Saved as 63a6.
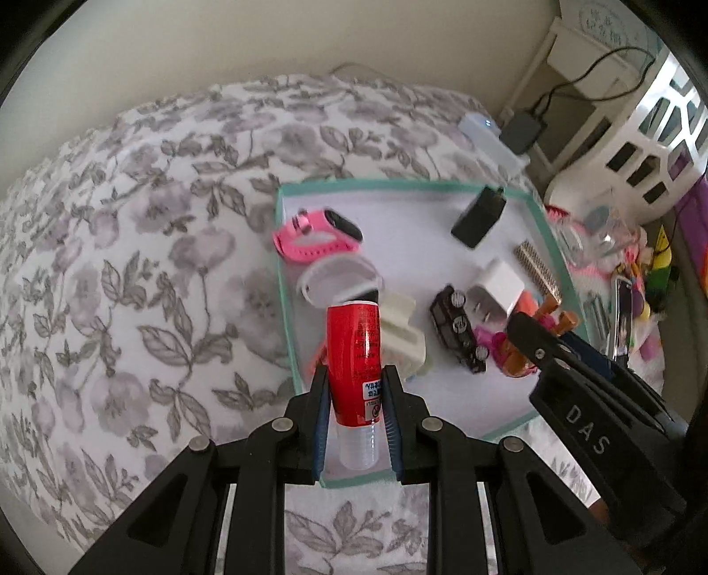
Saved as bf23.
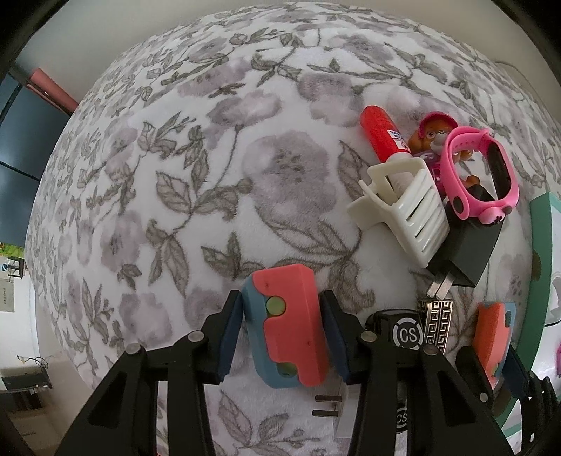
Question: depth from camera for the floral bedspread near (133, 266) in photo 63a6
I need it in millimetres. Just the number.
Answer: 195

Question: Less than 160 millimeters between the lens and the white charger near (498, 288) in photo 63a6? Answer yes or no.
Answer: no

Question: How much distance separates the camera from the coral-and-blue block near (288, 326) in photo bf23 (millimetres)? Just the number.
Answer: 98

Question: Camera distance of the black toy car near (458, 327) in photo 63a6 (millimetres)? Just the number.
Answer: 186

